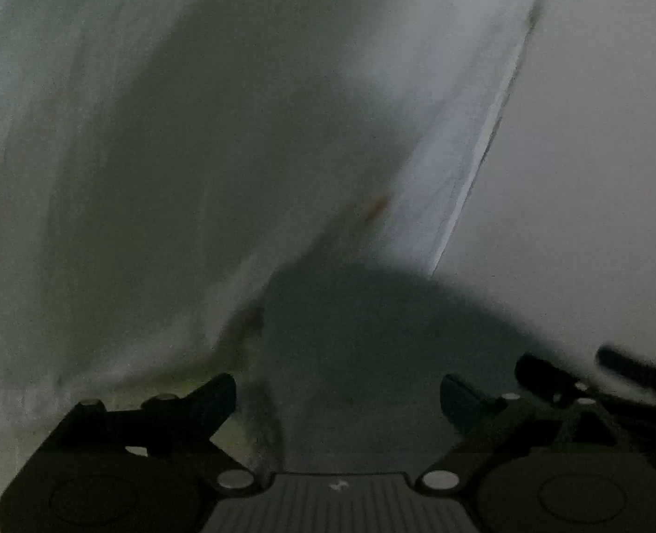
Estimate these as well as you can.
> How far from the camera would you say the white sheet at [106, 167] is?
roughly 221 mm
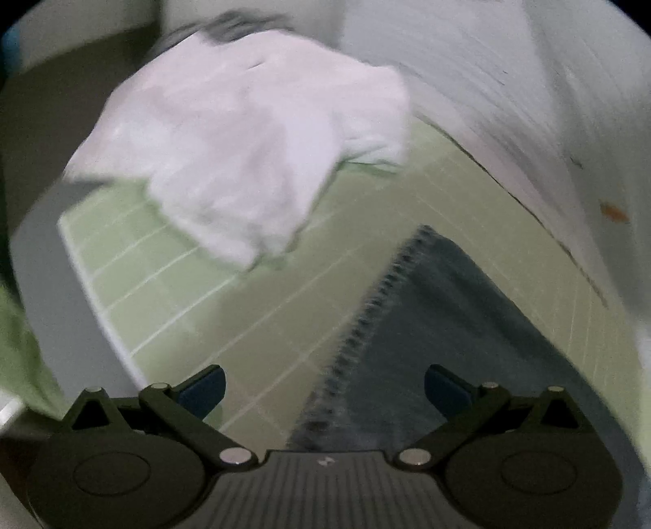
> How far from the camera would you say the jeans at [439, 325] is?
roughly 234 mm
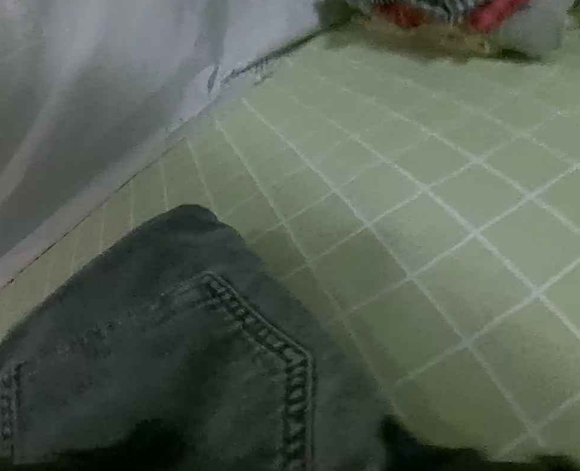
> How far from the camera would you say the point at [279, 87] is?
roughly 487 mm
